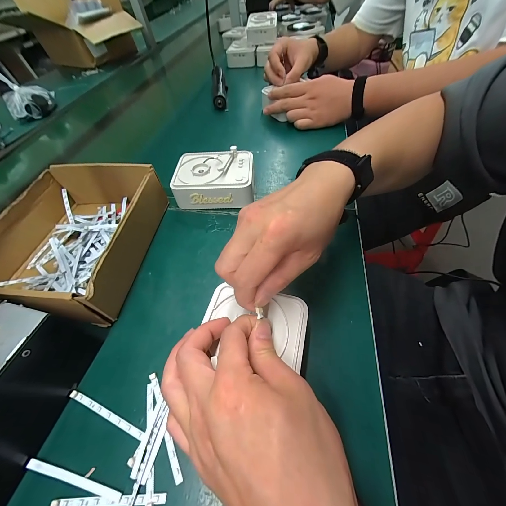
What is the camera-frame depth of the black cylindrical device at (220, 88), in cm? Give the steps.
Edge pixels: (218, 66), (220, 111)
Real span parallel to the image plane ≈ 12.6 cm
Span in pixels = √((220 - 218)² + (111 - 66)²) = 45 px
Focal length ≈ 220 px
Depth = focal length · real span / span in pixels = 220 · 12.6 / 45 = 61.6 cm
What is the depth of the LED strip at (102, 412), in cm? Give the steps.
Edge pixels: (71, 392), (142, 437)
Real span parallel to the image plane ≈ 7.9 cm
Span in pixels = √((142 - 71)² + (437 - 392)²) = 84 px
Depth = focal length · real span / span in pixels = 220 · 7.9 / 84 = 20.7 cm
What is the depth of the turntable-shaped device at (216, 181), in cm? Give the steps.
Edge pixels: (170, 181), (254, 180)
Real span parallel to the image plane ≈ 13.8 cm
Span in pixels = √((254 - 170)² + (181 - 180)²) = 84 px
Depth = focal length · real span / span in pixels = 220 · 13.8 / 84 = 36.1 cm
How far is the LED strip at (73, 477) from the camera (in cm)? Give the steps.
Edge pixels: (28, 462), (120, 497)
Real span parallel to the image plane ≈ 8.1 cm
Span in pixels = √((120 - 28)² + (497 - 462)²) = 98 px
Depth = focal length · real span / span in pixels = 220 · 8.1 / 98 = 18.2 cm
